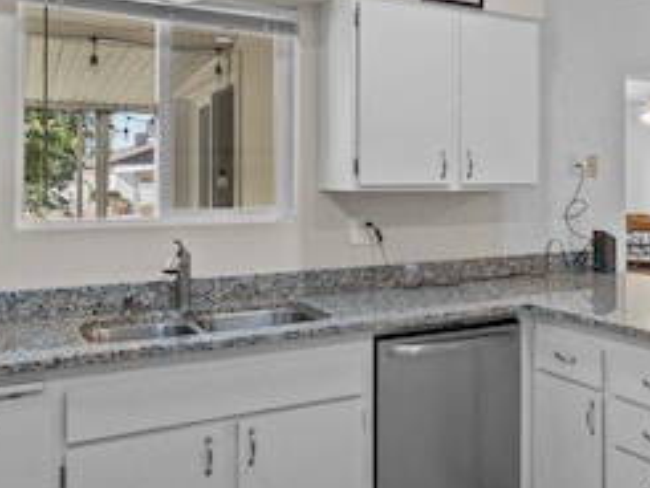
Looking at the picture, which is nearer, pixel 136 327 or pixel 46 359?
pixel 46 359

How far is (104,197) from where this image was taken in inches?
120

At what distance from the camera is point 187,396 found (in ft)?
7.86

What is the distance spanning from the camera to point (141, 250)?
3024 mm

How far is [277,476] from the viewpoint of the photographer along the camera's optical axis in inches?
99.5

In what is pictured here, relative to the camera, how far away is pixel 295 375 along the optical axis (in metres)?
2.53

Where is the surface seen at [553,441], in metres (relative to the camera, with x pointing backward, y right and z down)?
(-2.79, 0.88, 0.75)

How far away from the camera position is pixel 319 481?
2583mm

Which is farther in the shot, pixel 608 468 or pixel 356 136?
pixel 356 136

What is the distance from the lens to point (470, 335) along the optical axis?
9.08 feet

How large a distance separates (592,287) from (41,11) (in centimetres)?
245

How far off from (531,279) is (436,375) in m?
1.07

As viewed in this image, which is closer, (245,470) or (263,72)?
(245,470)

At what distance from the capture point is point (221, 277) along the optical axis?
3081mm

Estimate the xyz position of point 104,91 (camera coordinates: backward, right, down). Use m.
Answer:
(-3.02, -0.80, -0.59)

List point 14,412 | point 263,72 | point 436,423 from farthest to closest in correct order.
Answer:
point 263,72 → point 436,423 → point 14,412

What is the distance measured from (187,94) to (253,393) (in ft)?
4.33

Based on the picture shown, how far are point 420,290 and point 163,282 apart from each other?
1.06m

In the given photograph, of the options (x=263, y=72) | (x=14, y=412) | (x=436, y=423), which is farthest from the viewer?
(x=263, y=72)

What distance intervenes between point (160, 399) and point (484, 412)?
1.17 meters

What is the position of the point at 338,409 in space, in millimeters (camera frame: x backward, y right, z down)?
(-2594, 65, 551)

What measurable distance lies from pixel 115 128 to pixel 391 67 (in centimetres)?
108

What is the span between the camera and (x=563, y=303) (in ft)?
9.23
